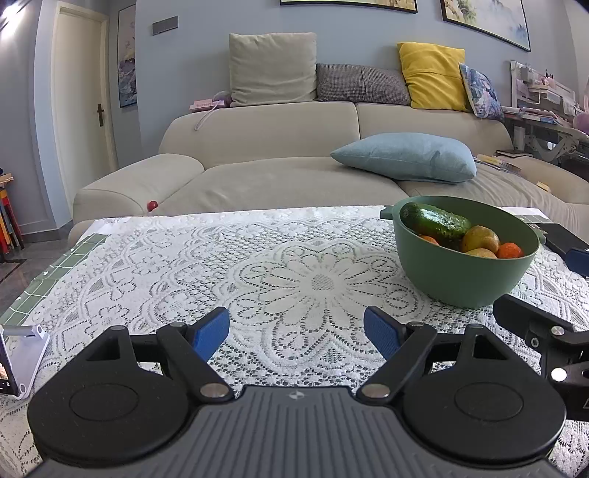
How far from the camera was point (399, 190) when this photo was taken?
728mm

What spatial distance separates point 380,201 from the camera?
636mm

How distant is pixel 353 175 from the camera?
788 mm

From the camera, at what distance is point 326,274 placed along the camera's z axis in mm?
351

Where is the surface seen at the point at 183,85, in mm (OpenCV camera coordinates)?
(-636, -911, 1269)

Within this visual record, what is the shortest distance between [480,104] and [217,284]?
1588 mm

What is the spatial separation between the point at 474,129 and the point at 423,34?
645 millimetres

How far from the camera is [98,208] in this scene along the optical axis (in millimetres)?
681

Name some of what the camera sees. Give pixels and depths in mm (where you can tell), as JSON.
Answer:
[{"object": "green bowl", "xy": [452, 275], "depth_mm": 236}, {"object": "pale blue cushion", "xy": [405, 156], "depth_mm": 736}, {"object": "desk", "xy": [55, 268]}, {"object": "beige sofa", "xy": [276, 154]}, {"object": "small white stand", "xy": [25, 364]}]

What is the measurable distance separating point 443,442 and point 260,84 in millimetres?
1444

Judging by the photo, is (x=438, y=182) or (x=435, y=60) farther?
(x=435, y=60)

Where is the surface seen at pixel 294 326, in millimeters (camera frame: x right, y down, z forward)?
(-2, 82, 271)

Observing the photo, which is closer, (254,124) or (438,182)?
(438,182)

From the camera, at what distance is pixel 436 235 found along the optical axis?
0.300 meters

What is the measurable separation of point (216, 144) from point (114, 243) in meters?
0.887

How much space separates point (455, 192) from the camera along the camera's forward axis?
0.674 meters

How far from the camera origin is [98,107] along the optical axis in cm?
201.9

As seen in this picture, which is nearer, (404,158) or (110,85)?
(404,158)
